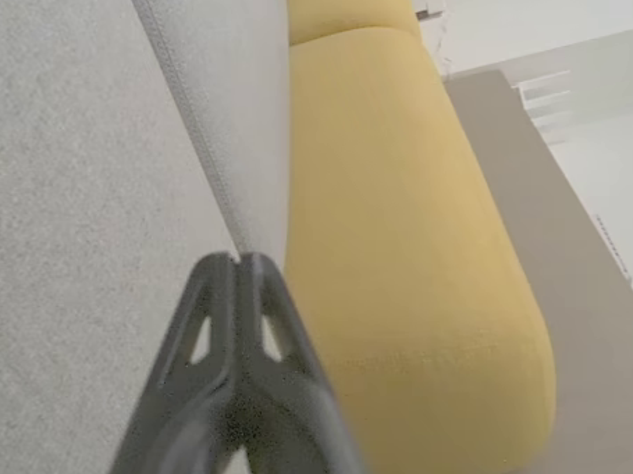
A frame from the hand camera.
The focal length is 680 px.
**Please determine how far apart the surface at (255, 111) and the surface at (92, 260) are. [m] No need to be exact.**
0.58 m

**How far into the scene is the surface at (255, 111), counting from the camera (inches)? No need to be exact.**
33 in

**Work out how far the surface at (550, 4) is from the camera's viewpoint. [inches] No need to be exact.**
92 in

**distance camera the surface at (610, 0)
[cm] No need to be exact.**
224 cm

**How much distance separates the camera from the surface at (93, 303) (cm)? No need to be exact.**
29 cm

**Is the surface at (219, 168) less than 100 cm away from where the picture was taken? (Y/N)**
Y

